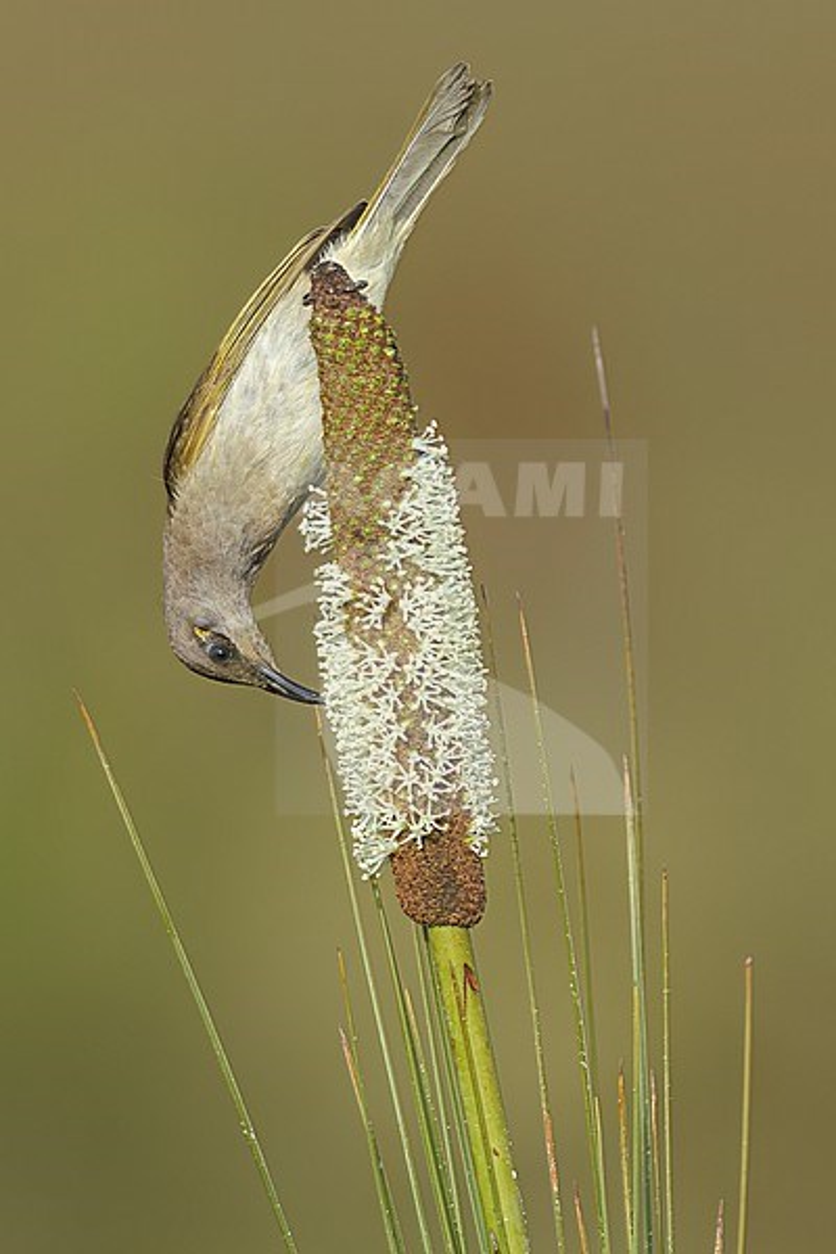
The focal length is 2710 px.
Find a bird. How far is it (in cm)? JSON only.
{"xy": [276, 408], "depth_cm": 53.0}
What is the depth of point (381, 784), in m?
0.39
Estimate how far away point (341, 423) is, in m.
0.38
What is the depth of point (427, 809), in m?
0.39
